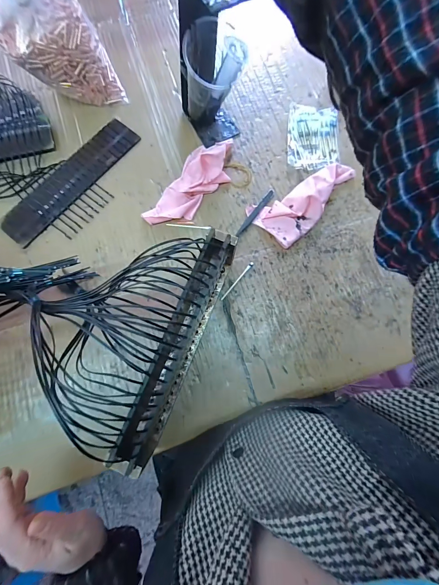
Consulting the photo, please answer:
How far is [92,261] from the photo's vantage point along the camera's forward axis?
418 millimetres

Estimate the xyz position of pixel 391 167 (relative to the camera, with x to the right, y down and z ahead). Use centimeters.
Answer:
(12.9, -9.4, 19.7)

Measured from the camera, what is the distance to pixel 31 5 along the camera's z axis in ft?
1.13

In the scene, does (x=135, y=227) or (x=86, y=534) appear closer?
(x=86, y=534)

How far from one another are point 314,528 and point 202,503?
11.4 cm

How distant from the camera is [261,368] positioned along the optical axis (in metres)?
0.39

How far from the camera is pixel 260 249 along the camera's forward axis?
16.90 inches

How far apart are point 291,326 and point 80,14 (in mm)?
554

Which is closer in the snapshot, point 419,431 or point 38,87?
point 419,431

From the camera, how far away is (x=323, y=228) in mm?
437

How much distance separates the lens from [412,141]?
0.585 feet

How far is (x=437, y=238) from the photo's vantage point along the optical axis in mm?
177

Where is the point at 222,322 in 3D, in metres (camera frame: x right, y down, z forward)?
(0.004, 0.046, 0.403)

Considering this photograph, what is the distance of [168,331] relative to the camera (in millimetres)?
286

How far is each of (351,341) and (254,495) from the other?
0.886 ft

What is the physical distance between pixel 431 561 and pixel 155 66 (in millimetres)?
724

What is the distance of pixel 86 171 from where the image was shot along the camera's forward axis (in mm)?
443

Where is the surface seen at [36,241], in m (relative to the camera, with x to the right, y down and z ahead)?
(-0.294, -0.082, 0.420)

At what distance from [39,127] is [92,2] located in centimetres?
31.7

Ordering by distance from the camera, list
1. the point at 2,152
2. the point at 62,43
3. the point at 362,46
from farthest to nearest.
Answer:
the point at 2,152 → the point at 62,43 → the point at 362,46

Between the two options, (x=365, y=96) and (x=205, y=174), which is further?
(x=205, y=174)

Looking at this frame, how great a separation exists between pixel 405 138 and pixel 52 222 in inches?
18.46

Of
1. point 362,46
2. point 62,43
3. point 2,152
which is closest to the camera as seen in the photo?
point 362,46
